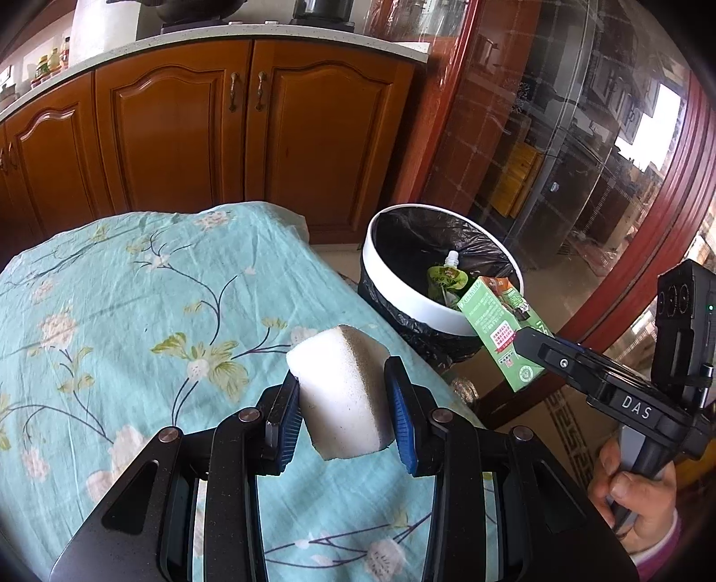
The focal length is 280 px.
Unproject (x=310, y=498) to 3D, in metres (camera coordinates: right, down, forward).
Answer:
(-0.022, 0.129, 0.140)

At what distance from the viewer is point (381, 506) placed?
0.465 feet

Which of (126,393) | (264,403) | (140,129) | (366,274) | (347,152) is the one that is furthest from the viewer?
(347,152)

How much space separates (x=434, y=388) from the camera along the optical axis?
21.3 centimetres

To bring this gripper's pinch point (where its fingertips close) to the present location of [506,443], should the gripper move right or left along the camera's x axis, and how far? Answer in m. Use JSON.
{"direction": "right", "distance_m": 0.049}

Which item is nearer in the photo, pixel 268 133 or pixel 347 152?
pixel 268 133

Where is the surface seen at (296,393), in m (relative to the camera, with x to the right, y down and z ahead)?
(-0.018, 0.037, 0.097)

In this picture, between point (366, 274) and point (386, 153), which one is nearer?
point (366, 274)

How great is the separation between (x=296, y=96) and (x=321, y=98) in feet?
0.231

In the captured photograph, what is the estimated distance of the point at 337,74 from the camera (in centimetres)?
56.3

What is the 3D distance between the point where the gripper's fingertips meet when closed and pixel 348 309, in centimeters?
12.6

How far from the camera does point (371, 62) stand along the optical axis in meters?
0.552

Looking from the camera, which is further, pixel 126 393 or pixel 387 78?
pixel 387 78

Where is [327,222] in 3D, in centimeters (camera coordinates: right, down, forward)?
(-6.0, -25.3, 94.8)

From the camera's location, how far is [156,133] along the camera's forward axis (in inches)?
20.60

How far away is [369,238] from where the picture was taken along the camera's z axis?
0.946ft

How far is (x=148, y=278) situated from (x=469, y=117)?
0.724 m

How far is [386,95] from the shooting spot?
0.640 metres

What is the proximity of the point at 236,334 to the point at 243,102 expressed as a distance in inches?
25.63

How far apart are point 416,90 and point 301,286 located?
79.1cm

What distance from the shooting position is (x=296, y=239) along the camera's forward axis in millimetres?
310

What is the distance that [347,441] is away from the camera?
0.090 m

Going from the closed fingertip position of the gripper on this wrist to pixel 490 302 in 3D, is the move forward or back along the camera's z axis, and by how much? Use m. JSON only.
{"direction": "forward", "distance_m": 0.042}

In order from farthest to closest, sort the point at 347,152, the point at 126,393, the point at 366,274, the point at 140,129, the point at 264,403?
the point at 347,152 → the point at 140,129 → the point at 366,274 → the point at 126,393 → the point at 264,403

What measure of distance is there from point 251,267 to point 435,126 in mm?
667

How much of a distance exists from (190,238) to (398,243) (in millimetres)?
270

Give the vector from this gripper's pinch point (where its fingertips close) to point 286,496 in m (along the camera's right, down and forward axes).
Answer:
(-0.037, 0.093, 0.008)
